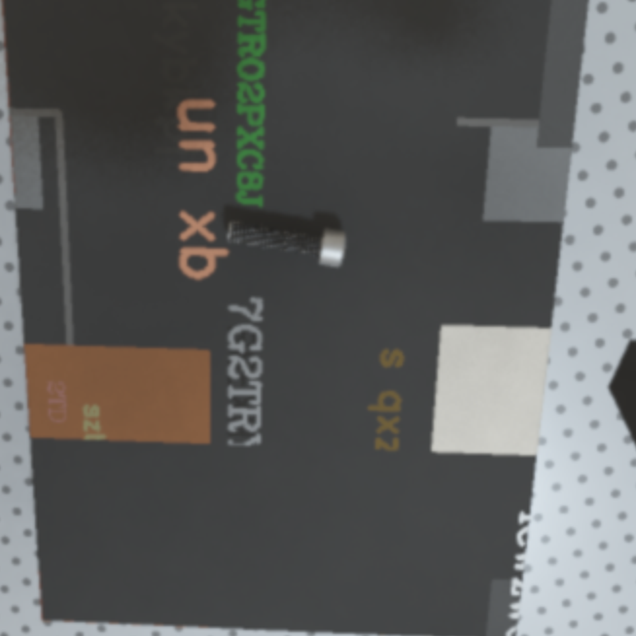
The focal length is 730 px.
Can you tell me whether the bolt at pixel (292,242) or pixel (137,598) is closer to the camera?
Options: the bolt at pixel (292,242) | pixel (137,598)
the bolt at pixel (292,242)

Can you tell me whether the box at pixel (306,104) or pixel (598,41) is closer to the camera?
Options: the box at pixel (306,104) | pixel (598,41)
the box at pixel (306,104)

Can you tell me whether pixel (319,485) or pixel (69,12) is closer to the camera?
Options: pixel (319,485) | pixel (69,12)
pixel (69,12)

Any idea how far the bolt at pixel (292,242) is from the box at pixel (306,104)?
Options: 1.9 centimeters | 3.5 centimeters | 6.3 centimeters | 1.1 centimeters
3.5 centimeters

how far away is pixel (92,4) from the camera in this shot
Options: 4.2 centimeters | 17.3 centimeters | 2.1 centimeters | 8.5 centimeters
17.3 centimeters

